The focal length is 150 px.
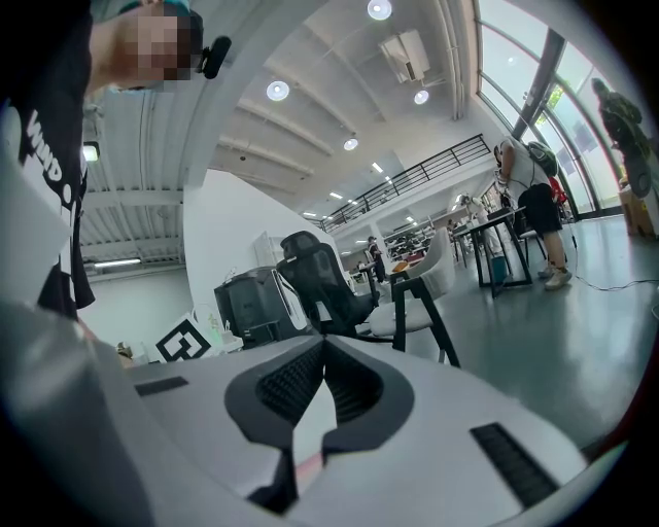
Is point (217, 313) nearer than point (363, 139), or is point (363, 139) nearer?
point (217, 313)

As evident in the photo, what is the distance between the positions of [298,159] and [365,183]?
3158 mm

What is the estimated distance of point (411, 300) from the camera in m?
0.906

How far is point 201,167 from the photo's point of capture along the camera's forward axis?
1344 mm

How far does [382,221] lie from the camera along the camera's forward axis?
18.515 ft

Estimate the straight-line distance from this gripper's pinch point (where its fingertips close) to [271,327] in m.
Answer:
0.436

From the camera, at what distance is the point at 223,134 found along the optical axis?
3566mm

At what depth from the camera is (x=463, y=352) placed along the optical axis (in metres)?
0.733

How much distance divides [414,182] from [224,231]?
5430mm

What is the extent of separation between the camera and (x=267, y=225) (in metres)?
3.323

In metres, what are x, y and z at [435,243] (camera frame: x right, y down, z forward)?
(0.570, -0.087, 0.748)

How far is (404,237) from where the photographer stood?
5.066 metres

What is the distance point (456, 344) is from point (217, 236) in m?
3.147

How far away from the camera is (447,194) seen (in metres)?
4.356

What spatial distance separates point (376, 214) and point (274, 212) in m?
3.568

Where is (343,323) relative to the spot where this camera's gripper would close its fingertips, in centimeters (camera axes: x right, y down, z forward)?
(10.3, 39.3, 92.8)

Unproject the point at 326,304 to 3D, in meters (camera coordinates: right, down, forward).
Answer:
(-0.019, 0.311, 1.061)

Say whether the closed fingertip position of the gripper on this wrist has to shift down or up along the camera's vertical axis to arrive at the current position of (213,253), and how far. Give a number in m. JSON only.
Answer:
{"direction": "up", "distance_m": 0.135}

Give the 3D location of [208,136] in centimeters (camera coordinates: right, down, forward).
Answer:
(-117.5, -119.8, 104.1)

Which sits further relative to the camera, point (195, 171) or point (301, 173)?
point (301, 173)

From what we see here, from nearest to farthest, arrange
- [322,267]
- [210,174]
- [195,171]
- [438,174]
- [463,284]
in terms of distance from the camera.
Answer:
[322,267] → [195,171] → [463,284] → [210,174] → [438,174]

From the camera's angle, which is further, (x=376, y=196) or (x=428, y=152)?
(x=376, y=196)

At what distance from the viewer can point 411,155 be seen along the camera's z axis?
466.0cm

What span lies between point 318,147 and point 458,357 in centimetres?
688.4

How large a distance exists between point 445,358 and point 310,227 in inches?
176.82

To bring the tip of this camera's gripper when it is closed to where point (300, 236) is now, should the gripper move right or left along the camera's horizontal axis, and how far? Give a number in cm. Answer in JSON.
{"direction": "left", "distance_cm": 18.7}

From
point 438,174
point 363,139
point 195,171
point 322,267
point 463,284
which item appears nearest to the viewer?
point 322,267
